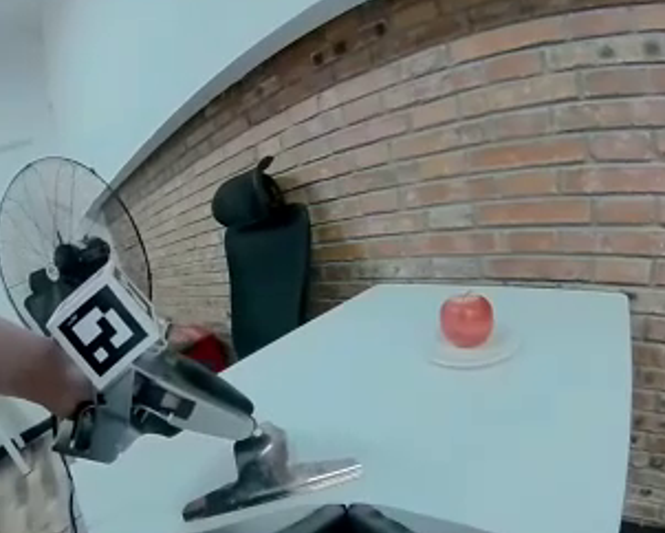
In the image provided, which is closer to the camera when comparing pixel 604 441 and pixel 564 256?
pixel 604 441

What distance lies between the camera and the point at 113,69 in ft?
4.62

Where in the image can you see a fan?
(60, 245)

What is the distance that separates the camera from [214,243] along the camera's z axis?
145.8cm

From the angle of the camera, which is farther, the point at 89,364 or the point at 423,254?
the point at 423,254

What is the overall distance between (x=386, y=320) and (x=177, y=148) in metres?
1.30

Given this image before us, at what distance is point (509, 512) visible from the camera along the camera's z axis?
195 mm

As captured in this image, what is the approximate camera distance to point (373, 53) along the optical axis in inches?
30.68

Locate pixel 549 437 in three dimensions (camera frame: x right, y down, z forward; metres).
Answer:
(0.213, 0.156, 0.259)

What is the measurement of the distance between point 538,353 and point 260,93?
3.452ft

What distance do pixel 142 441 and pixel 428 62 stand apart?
35.61 inches

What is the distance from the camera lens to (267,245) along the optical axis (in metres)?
1.00

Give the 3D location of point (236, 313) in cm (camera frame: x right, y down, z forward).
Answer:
(-34.3, 16.1, 116.8)

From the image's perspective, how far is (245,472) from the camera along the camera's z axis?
280 millimetres

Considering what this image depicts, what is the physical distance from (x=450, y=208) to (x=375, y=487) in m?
0.65

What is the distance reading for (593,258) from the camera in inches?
22.71

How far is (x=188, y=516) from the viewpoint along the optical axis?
25.2 cm

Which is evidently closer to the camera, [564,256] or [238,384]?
[238,384]
